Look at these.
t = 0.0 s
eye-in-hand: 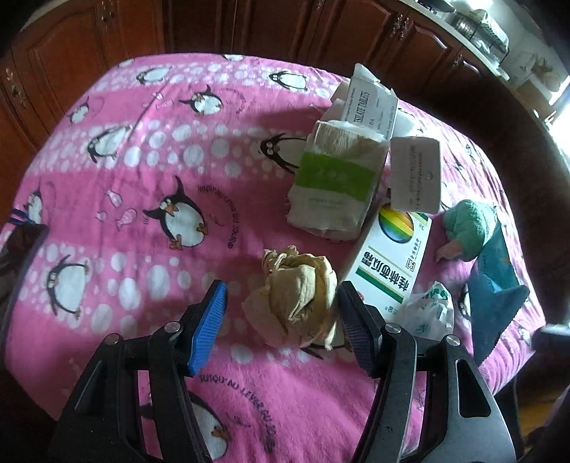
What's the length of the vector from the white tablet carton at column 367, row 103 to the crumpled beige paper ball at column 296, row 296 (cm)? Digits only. 15.2
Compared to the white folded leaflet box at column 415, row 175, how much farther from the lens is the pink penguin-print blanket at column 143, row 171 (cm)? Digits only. 4.1
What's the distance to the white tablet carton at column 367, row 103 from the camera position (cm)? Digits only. 14.4
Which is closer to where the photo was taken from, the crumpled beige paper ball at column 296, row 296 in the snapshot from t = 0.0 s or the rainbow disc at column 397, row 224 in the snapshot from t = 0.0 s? crumpled beige paper ball
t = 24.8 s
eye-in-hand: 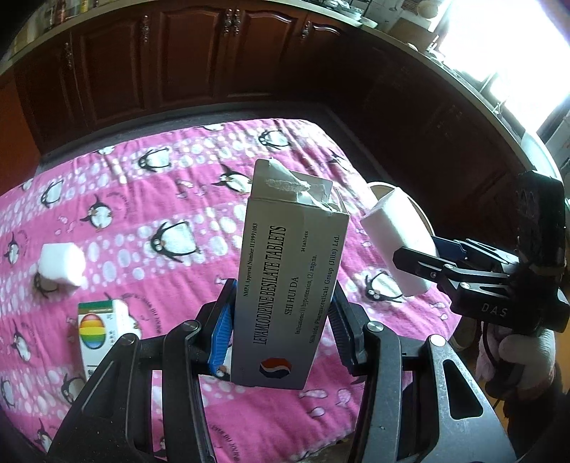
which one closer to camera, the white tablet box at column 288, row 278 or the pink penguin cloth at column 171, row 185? white tablet box
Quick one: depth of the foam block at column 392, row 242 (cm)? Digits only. 16.2
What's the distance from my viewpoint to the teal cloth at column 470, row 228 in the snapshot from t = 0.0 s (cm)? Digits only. 15.3
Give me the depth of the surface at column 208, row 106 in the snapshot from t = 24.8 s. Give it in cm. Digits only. 109.2
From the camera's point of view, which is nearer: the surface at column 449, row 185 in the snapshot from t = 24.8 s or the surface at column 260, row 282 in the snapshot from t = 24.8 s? surface at column 260, row 282 in the snapshot from t = 24.8 s
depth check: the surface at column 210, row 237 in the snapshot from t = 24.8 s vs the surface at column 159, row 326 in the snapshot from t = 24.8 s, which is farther surface at column 210, row 237 in the snapshot from t = 24.8 s
